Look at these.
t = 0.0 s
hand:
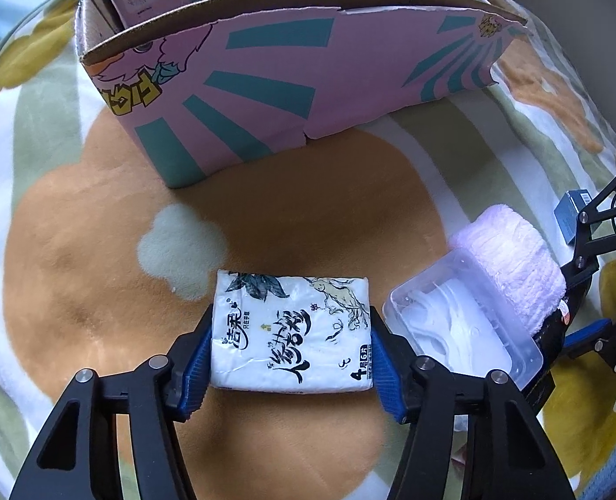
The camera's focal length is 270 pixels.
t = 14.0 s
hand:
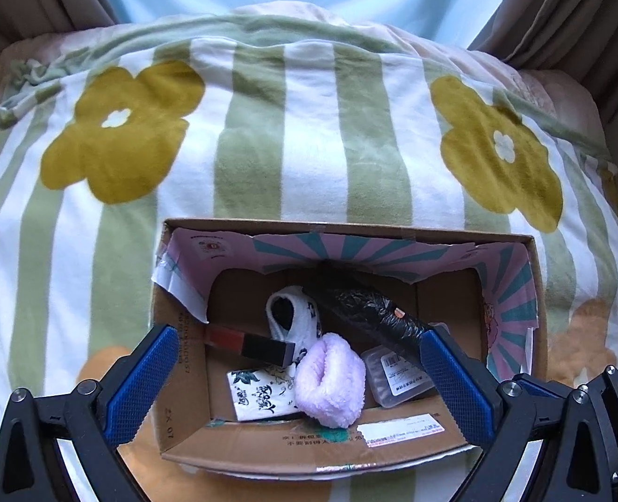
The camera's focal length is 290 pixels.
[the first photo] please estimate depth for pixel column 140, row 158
13.2 cm
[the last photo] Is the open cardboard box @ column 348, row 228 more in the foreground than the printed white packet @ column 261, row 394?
yes
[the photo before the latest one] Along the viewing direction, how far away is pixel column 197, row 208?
12.9 cm
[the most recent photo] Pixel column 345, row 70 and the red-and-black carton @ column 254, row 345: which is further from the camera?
pixel column 345, row 70
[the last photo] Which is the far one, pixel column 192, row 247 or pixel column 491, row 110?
pixel column 491, row 110
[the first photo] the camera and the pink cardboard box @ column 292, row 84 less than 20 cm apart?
yes
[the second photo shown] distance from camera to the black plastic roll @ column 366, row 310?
23.2 cm
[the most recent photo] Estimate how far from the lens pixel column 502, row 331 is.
24.4 cm
